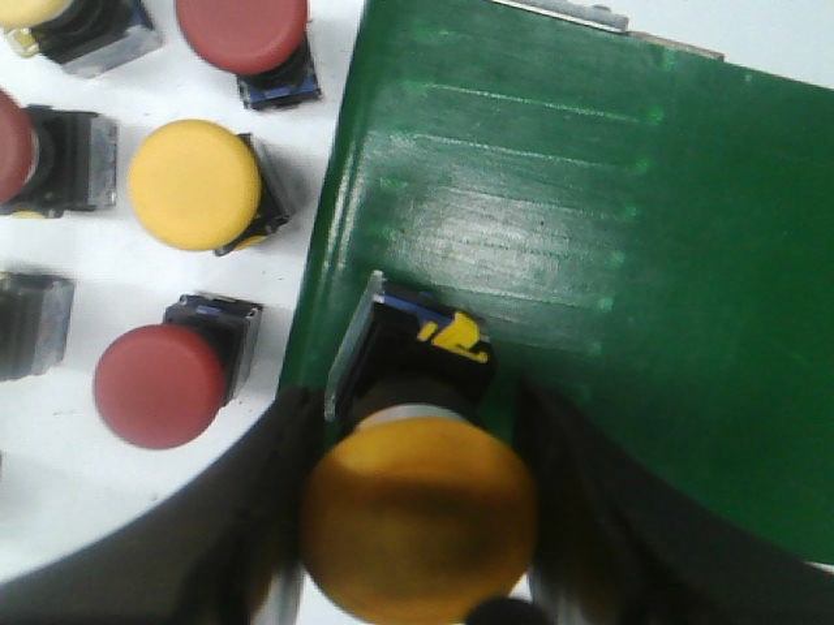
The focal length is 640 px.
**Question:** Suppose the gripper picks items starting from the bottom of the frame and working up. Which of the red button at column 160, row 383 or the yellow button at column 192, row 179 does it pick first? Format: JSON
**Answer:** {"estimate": "the red button"}

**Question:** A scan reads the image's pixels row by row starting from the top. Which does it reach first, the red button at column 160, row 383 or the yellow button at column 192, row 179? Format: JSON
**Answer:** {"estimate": "the yellow button"}

